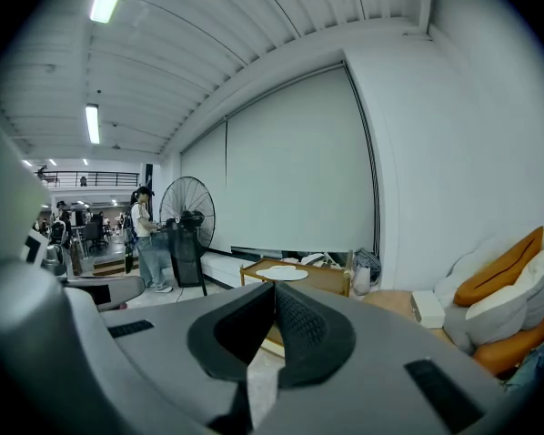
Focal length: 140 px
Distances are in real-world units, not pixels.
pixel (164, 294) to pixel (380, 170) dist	277cm
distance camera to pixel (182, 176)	269cm
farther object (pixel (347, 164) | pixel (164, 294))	Pixel (164, 294)
